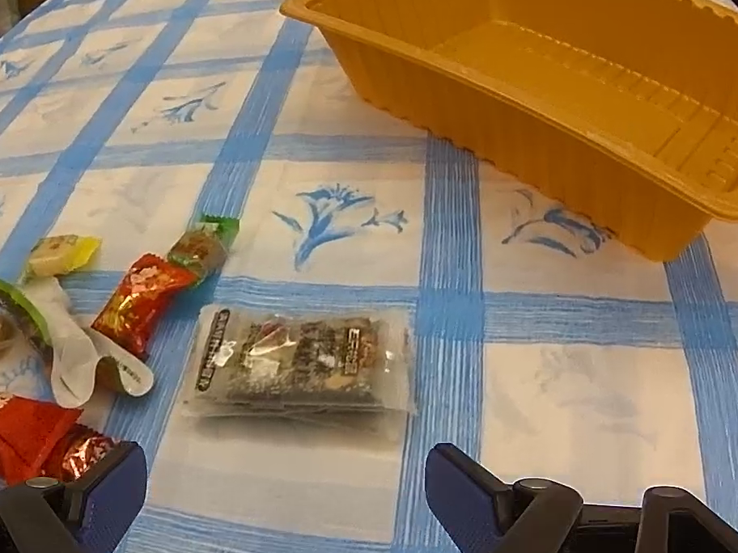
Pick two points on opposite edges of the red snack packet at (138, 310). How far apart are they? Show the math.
Physical size ≈ 4.4 cm
Endpoints: (115, 343), (172, 263)
Size in the image = √((172 − 115)² + (343 − 263)²) = 98 px
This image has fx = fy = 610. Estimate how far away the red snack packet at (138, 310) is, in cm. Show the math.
Distance = focal length × physical size / size in the image = 610 × 4.4 / 98 = 27.4 cm
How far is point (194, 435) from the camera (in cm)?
23.1
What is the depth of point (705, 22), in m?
0.279
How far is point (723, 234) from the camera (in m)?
0.243
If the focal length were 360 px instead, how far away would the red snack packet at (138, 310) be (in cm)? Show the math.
Distance = focal length × physical size / size in the image = 360 × 4.4 / 98 = 16.2 cm
